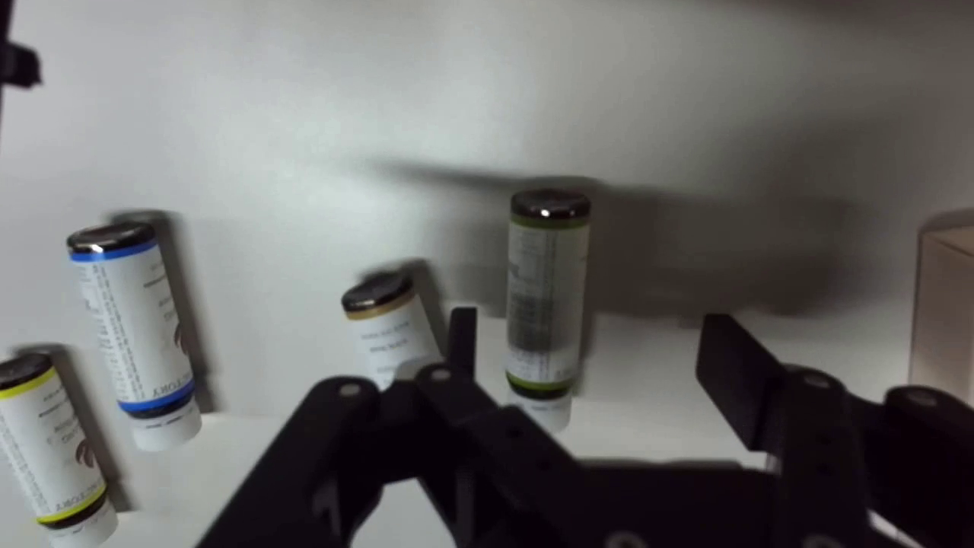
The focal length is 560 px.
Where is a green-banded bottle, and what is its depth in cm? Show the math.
Location: (548, 297)
Edges: (506, 307), (584, 312)
Size in pixels = sqrt((584 - 506)**2 + (312 - 307)**2) = 78 px
True size ~ 2.5 cm
Depth = focal length * true size / size in pixels = 560 * 2.5 / 78 = 17.9 cm
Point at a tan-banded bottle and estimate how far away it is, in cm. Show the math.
Location: (387, 336)
Edges: (355, 340), (425, 312)
Size in pixels = sqrt((425 - 355)**2 + (340 - 312)**2) = 75 px
True size ~ 2.4 cm
Depth = focal length * true size / size in pixels = 560 * 2.4 / 75 = 17.9 cm
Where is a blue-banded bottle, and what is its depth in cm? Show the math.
Location: (133, 328)
Edges: (106, 225), (176, 445)
Size in pixels = sqrt((176 - 106)**2 + (445 - 225)**2) = 231 px
True size ~ 8.1 cm
Depth = focal length * true size / size in pixels = 560 * 8.1 / 231 = 19.6 cm
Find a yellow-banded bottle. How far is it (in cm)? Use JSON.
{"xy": [53, 449], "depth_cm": 20.4}
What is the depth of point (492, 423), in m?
0.097
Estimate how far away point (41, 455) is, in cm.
20.2
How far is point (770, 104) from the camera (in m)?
0.166
